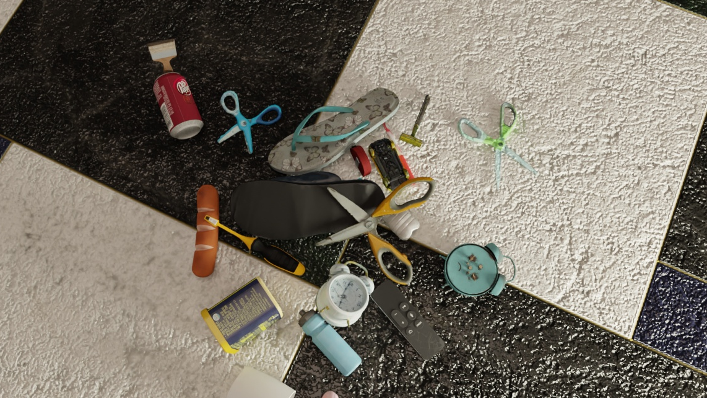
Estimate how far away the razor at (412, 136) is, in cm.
105.6
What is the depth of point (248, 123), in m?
1.061
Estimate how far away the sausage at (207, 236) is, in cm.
99.8
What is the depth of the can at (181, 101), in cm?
104.8
